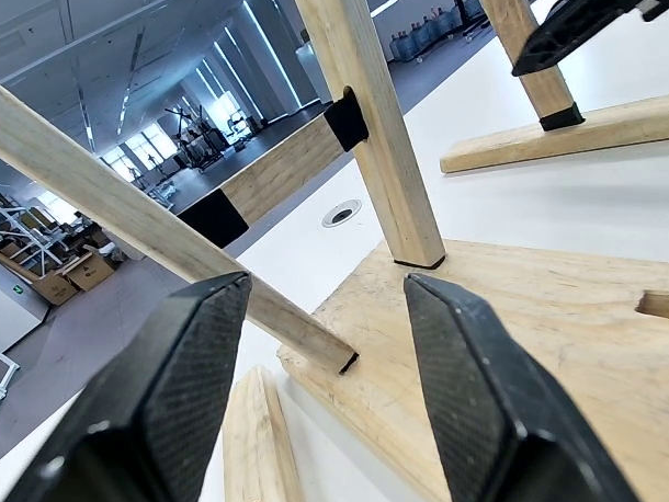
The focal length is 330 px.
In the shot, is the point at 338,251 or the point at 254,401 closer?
the point at 254,401

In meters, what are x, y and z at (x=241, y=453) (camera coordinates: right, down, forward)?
(-0.052, 0.113, 0.181)

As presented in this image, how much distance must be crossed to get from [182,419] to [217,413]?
0.02 metres

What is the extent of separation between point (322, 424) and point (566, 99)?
1.023 feet

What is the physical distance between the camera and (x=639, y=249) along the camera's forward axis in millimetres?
188

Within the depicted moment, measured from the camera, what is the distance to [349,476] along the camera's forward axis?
6.49 inches

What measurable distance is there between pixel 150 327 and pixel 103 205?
3.29 inches

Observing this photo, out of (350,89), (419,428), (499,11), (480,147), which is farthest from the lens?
(480,147)

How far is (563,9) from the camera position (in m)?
0.22

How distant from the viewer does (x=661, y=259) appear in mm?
176

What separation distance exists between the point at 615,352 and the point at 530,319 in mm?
34

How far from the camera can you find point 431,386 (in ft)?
0.26

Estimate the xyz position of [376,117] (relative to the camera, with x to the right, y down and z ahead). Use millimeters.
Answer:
(24, -75, 190)

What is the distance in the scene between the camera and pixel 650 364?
0.375 ft

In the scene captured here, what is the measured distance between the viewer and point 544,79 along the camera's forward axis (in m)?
0.28

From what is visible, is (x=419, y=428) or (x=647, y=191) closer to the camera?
(x=419, y=428)

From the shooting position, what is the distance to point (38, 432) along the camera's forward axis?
14.72 inches

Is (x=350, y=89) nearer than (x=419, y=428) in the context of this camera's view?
No

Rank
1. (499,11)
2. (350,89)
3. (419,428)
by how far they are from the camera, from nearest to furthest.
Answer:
(419,428) → (350,89) → (499,11)

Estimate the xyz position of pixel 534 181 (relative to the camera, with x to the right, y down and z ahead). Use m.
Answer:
(0.169, -0.059, 0.284)

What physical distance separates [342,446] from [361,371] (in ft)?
0.14

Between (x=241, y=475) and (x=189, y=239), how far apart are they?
0.13m

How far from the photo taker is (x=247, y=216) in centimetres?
16.5
